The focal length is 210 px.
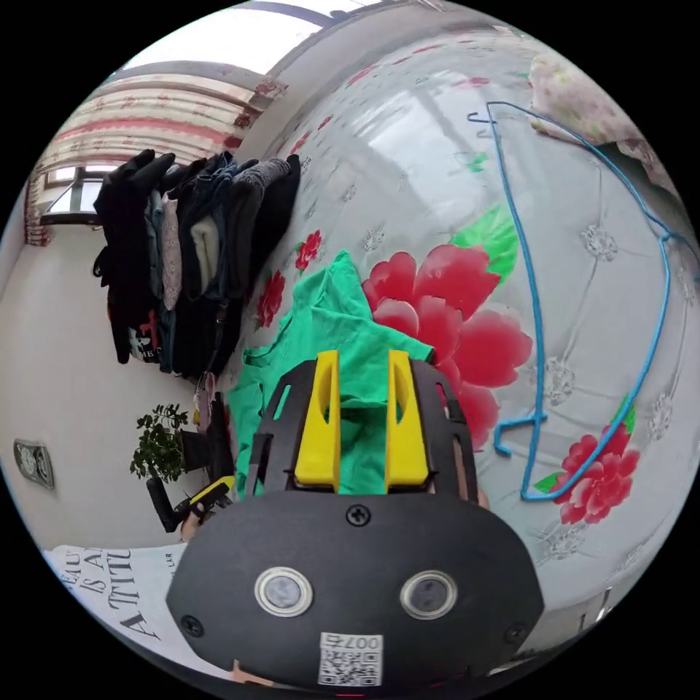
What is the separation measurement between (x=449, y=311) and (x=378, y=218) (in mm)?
164

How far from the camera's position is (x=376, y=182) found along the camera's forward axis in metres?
0.242

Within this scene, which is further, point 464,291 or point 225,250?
point 225,250

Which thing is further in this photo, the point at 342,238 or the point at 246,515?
the point at 342,238

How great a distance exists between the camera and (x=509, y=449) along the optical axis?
0.115 m

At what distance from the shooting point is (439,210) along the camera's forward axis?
0.171 metres

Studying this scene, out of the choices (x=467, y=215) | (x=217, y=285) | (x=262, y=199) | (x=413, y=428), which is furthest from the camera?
(x=217, y=285)

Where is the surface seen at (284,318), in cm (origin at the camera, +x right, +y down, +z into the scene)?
(-11.8, -6.9, 35.8)

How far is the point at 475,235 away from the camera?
0.145 m

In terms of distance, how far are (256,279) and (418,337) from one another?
1.770 ft

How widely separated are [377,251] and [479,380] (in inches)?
7.23

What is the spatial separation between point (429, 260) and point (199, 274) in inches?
22.24

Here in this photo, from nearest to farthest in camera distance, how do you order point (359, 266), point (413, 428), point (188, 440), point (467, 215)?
point (413, 428) → point (467, 215) → point (359, 266) → point (188, 440)

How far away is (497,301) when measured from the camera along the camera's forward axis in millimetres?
133

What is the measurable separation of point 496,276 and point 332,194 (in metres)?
0.345

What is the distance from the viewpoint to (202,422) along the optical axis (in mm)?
965

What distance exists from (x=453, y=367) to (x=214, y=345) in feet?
2.465

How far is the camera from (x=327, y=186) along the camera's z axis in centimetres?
34.1

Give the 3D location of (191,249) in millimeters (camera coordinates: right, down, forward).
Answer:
(-380, -257, 368)

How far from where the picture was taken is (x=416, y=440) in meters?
0.068

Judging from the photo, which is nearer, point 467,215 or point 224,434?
point 467,215

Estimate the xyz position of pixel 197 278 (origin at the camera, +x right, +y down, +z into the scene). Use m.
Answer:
(-0.414, -0.211, 0.445)

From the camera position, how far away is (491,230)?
13.5cm
